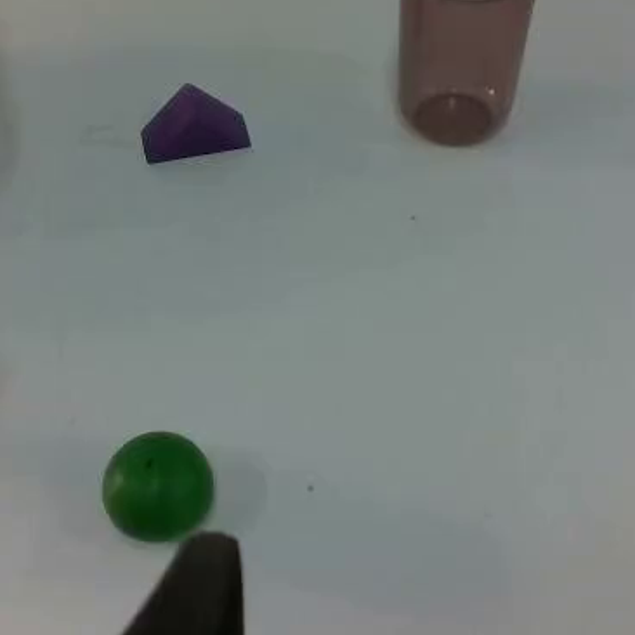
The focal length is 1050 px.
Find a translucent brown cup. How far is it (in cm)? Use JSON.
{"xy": [467, 30], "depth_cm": 51.5}
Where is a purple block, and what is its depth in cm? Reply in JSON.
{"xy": [195, 125], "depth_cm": 57.1}
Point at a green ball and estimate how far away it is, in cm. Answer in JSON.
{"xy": [157, 484], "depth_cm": 40.9}
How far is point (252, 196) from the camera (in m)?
0.56
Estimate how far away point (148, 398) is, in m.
0.48
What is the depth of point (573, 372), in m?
0.48
